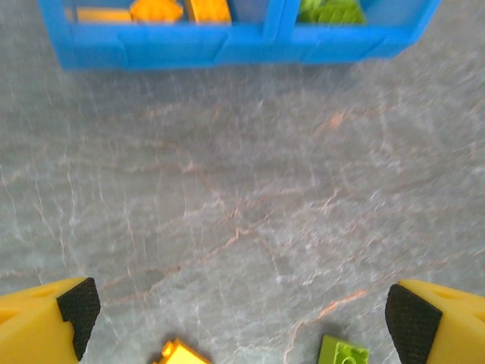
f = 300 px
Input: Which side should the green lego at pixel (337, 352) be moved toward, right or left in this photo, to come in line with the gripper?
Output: left
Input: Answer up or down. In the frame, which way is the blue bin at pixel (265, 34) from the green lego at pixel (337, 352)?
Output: up
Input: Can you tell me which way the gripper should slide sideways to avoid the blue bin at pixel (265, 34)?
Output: left
